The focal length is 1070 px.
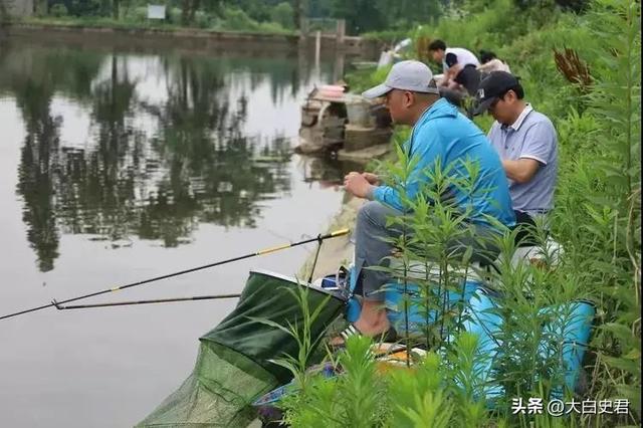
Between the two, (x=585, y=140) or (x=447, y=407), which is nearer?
(x=447, y=407)

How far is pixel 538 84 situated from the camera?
10266 millimetres

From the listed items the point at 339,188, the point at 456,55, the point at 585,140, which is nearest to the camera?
the point at 585,140

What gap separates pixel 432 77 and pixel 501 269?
5.10 ft

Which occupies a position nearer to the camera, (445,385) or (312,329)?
(445,385)

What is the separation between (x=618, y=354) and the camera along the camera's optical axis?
345 centimetres

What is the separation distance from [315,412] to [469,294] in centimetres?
106

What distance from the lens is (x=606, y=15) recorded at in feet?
11.1

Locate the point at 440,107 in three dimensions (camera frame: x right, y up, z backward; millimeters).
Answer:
(522, 469, -4672)

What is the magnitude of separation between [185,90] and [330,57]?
2550cm

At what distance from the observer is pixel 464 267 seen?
11.6 feet

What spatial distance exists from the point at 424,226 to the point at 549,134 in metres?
2.24

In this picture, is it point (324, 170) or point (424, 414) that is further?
point (324, 170)

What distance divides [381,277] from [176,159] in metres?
11.3

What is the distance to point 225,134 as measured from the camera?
19.0m

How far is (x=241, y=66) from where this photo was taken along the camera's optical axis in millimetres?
41281

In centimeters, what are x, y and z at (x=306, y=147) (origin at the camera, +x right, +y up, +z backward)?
(-23, 106, -1692)

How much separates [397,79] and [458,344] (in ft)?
6.40

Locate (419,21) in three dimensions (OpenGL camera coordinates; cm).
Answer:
(571, 1121, -6209)

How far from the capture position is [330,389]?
2.88 m

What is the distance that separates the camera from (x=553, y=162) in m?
5.32

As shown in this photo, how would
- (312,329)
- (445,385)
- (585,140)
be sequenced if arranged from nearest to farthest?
(445,385) < (312,329) < (585,140)

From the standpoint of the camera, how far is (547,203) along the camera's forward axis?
17.4 ft
